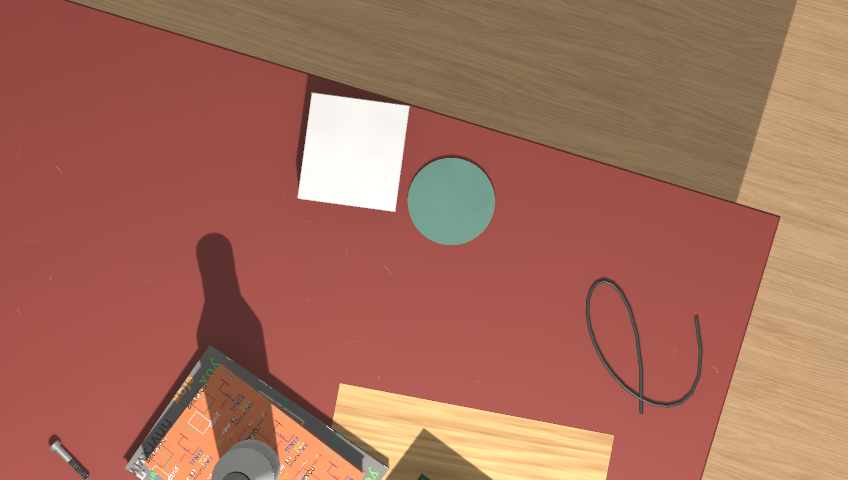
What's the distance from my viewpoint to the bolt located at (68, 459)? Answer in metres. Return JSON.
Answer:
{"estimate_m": 2.54}
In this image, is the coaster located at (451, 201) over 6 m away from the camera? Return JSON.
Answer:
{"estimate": false}
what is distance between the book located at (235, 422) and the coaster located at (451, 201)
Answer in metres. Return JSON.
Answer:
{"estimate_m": 0.32}
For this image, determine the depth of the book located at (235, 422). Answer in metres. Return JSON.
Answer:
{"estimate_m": 2.51}
